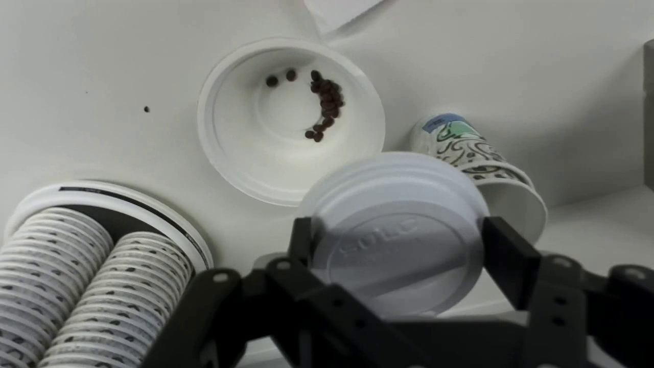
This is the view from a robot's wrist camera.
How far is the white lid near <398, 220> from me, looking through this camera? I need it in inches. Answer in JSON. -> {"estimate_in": 5.9}
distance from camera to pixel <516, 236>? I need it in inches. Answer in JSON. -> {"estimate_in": 5.5}
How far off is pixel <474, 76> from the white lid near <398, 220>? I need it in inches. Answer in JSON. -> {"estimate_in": 9.2}
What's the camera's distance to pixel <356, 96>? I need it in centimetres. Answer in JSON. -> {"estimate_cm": 32.2}
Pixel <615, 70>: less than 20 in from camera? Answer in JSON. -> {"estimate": true}
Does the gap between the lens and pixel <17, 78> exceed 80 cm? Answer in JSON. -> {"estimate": false}
